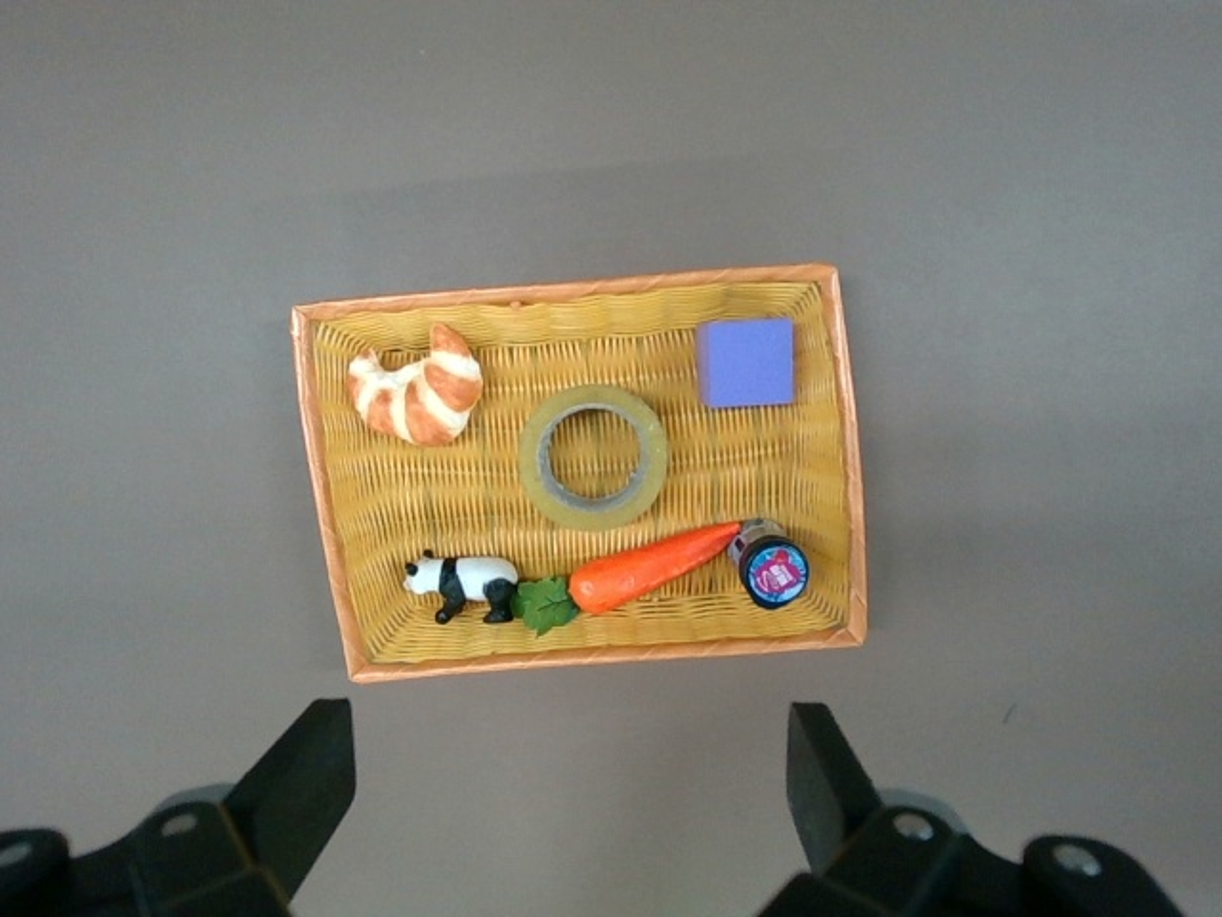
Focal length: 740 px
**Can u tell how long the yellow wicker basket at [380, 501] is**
15.6 inches

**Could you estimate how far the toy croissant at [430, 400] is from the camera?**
21.4 inches

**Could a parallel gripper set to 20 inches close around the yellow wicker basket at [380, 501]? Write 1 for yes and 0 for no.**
1

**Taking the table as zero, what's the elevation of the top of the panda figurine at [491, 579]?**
1.5 inches

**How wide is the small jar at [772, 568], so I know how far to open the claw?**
1.8 inches

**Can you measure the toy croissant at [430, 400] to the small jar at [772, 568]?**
10.8 inches

